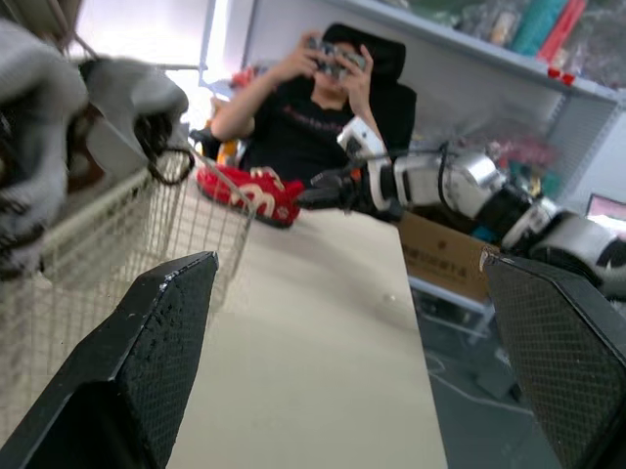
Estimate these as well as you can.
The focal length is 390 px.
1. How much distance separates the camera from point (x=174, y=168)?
around 26.8 cm
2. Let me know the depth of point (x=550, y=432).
around 7.2 cm
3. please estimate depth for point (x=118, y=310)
around 6.7 cm
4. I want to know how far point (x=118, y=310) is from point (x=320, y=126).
around 113.2 cm
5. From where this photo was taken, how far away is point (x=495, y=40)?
around 127.7 cm
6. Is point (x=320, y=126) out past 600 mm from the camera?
yes
